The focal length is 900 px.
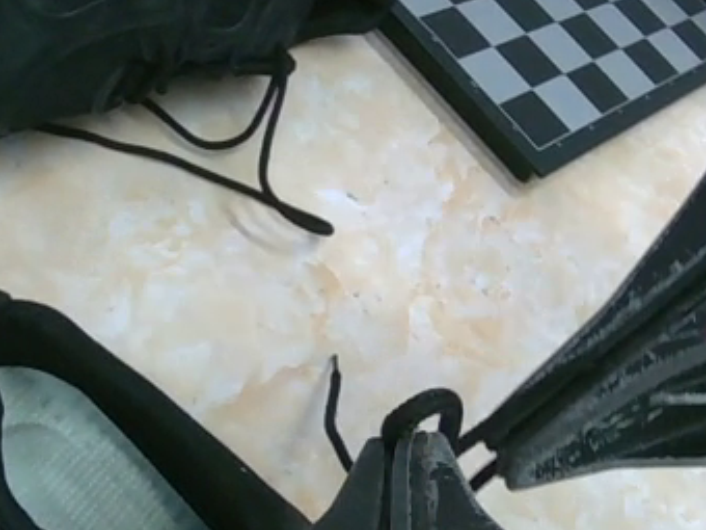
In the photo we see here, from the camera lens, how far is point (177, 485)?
0.273 m

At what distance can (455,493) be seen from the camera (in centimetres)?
11.2

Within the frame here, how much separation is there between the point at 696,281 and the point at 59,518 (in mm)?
192

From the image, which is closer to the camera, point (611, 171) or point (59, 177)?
point (59, 177)

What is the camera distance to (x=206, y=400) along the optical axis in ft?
1.198

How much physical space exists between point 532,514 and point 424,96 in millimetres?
254

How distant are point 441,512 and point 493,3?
519 mm

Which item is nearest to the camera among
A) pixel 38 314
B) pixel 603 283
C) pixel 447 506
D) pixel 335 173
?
pixel 447 506

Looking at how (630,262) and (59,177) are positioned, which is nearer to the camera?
(59,177)

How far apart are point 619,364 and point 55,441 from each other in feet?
0.571

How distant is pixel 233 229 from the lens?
421 mm

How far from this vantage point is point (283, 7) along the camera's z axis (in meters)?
0.424

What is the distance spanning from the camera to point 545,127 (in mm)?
525

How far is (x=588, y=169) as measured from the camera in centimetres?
55.2

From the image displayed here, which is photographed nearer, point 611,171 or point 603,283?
point 603,283

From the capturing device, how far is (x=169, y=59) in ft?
1.257

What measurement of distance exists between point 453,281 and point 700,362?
10.33 inches

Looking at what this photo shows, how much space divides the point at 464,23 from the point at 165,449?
1.218ft

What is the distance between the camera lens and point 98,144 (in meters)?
0.420

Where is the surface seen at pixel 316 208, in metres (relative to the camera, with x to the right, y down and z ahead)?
(-0.017, -0.027, 0.449)

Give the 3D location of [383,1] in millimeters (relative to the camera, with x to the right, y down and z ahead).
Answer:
(17, -141, 494)

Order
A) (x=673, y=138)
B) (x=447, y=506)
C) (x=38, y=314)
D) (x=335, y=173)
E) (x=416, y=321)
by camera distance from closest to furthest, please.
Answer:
(x=447, y=506) → (x=38, y=314) → (x=416, y=321) → (x=335, y=173) → (x=673, y=138)

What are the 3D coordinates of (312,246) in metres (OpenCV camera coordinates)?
(-0.019, -0.008, 0.433)
